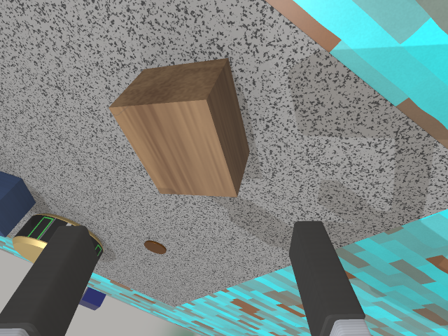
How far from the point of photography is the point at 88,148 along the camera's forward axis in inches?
7.54

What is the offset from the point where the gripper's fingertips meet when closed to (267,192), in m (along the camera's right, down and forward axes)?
(0.039, -0.011, 0.075)

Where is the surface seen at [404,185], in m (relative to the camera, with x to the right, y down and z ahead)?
(0.095, 0.009, 0.146)

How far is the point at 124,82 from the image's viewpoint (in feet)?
0.468

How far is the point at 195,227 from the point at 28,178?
154 mm

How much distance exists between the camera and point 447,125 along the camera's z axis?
0.385 feet

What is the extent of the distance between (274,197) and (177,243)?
0.415 ft

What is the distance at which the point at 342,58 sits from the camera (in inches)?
4.27

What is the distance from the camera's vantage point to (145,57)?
5.10 inches

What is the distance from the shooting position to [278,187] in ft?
0.563

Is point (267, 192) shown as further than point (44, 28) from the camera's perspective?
Yes

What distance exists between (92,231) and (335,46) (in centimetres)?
28.7

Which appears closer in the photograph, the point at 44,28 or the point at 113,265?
the point at 44,28

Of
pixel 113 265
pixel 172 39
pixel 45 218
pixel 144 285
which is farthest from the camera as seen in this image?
pixel 144 285

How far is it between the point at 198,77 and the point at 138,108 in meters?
0.027

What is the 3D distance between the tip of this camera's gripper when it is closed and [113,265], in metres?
0.308

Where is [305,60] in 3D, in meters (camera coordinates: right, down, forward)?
(0.033, -0.044, 0.112)

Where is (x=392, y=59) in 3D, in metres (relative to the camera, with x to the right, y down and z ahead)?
(0.064, -0.041, 0.105)

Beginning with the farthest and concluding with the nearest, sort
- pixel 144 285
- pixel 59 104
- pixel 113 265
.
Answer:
pixel 144 285 > pixel 113 265 > pixel 59 104

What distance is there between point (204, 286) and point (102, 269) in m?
0.155

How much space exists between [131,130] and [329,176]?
0.107 metres

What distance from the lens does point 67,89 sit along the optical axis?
0.513 feet

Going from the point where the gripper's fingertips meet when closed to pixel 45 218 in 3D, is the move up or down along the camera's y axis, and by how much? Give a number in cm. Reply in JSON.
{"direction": "down", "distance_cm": 2.4}

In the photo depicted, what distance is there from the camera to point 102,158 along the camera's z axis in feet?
0.642

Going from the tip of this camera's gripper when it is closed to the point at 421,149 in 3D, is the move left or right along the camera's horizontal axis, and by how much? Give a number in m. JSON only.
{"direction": "right", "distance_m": 0.103}

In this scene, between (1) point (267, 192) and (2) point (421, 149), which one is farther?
(1) point (267, 192)

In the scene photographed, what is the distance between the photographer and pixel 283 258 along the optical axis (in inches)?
9.20
